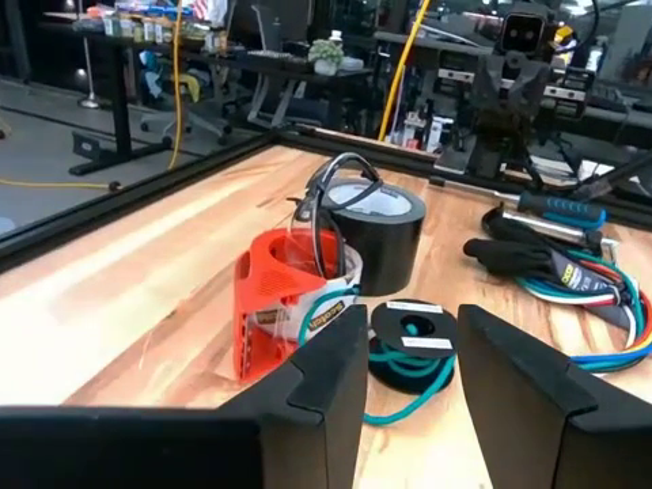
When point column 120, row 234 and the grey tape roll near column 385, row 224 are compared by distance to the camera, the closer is the grey tape roll near column 385, row 224.
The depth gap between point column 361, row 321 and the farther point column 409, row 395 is 0.21 m.
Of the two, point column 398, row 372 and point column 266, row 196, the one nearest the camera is point column 398, row 372.
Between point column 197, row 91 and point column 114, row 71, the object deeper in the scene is point column 197, row 91.
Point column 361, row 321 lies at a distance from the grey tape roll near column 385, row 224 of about 0.28 m.
